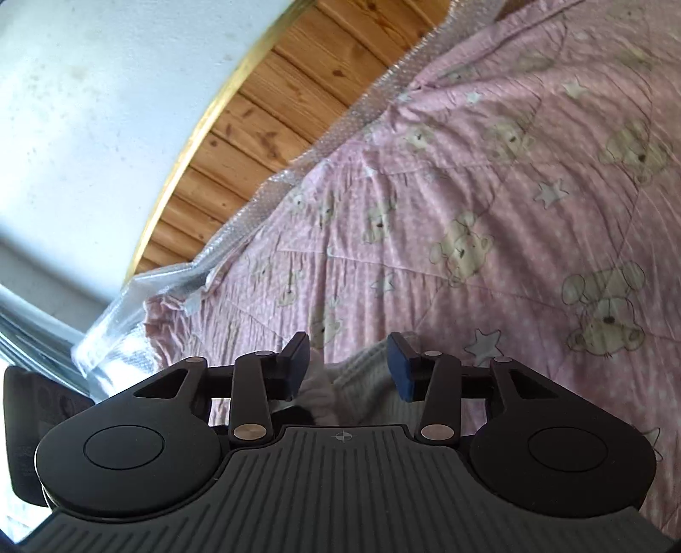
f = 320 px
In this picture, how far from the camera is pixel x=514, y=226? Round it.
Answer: 22 cm.
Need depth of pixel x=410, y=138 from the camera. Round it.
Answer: 36 cm.
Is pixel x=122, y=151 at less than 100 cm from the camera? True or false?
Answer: True.
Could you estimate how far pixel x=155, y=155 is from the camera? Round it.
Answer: 51 cm.
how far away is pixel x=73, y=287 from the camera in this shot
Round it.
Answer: 86 cm.
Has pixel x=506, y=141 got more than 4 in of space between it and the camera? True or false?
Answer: True.
